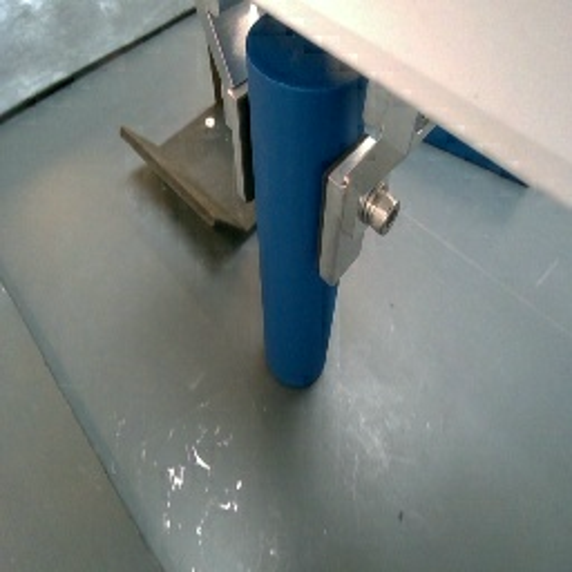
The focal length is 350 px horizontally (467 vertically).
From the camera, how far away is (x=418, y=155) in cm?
31.3

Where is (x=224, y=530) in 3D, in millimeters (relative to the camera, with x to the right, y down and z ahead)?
(-29, 98, 184)

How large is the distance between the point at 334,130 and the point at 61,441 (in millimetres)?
186

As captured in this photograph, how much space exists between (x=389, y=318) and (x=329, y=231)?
0.127 metres

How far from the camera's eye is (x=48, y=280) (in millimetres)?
262

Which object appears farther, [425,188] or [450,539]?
[425,188]

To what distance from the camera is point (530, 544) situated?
0.581 ft

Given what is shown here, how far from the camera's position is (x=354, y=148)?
0.123 m

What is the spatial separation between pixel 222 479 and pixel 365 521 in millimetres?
80

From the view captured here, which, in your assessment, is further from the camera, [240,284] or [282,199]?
[240,284]

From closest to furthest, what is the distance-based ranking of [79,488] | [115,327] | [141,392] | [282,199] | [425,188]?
[282,199], [79,488], [141,392], [115,327], [425,188]

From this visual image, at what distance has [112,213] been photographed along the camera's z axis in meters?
0.292

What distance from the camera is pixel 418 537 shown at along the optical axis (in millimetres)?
180

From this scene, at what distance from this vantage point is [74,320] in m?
0.246

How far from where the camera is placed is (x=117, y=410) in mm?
216

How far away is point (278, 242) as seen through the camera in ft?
0.486

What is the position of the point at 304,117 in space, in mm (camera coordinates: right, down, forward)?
(8, -40, 111)

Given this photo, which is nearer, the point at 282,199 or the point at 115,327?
the point at 282,199

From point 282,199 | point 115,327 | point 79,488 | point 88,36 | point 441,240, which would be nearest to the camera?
point 282,199

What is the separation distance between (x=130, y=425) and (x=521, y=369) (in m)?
0.246

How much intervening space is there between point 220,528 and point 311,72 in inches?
6.74

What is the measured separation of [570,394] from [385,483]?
0.410 feet

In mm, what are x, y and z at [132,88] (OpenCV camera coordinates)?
(-159, -161, 376)
